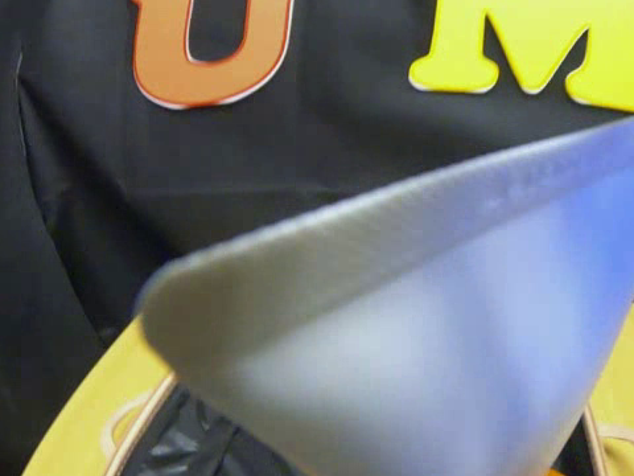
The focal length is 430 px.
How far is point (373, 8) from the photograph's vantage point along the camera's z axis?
467 mm

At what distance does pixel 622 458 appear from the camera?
11.25 inches

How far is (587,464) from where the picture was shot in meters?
0.25

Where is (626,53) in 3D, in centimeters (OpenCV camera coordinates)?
(35.2, -28.7, 37.4)

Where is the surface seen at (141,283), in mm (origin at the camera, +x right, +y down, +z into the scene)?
(-361, 88, 794)

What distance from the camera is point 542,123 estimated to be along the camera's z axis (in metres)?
0.46

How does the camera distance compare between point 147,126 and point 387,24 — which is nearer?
point 387,24

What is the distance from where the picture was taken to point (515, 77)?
0.45m

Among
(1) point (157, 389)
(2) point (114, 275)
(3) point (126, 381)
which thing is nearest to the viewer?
(1) point (157, 389)

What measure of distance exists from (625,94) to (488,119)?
0.19m

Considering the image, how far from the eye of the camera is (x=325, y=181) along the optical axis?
58.7 centimetres

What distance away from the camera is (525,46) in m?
0.42

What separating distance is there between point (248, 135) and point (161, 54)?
0.748 feet

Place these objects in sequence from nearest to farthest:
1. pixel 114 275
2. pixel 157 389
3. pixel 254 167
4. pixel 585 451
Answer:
pixel 585 451
pixel 157 389
pixel 254 167
pixel 114 275

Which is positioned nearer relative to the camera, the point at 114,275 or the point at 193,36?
the point at 193,36

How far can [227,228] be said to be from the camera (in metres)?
0.67

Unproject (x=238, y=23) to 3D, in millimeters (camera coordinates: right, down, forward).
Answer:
(-142, -344, 527)

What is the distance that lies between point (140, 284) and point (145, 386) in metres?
0.34

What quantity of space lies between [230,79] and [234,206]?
0.22 m

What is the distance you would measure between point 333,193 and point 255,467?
40.8 centimetres

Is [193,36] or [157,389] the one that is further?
[193,36]

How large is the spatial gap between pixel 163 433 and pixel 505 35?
63.8 cm

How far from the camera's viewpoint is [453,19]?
440mm
